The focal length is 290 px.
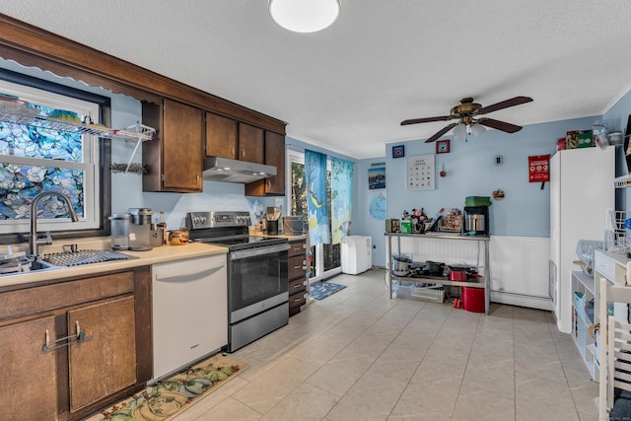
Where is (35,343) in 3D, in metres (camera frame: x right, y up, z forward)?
(-1.44, -0.69, 1.52)

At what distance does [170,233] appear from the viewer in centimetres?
263

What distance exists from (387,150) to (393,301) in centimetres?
233

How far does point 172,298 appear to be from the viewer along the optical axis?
2102mm

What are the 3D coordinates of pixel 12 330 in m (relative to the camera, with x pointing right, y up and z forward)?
(-1.49, -0.59, 1.45)

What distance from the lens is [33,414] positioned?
151 cm

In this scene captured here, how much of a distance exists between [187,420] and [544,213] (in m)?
4.20

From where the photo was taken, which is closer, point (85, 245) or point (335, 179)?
point (85, 245)

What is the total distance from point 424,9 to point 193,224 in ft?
8.27

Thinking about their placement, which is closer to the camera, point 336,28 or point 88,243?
point 336,28

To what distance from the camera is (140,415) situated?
175cm

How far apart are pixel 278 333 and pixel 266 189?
159cm

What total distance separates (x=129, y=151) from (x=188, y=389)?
1.93 meters

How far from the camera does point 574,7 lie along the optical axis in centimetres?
152

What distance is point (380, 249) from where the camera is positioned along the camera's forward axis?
19.2 ft

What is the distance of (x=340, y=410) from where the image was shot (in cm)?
182

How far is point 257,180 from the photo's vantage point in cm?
348

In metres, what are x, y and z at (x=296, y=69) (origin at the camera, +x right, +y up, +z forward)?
(-0.15, 1.07, 2.23)

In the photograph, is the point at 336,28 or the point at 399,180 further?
the point at 399,180

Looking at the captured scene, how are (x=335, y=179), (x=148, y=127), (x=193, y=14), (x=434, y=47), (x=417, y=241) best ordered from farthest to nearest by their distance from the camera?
(x=335, y=179), (x=417, y=241), (x=148, y=127), (x=434, y=47), (x=193, y=14)

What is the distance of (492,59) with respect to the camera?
2066 mm

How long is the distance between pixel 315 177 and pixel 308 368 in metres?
3.06

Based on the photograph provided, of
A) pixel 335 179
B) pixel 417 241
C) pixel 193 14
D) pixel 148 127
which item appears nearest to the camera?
pixel 193 14
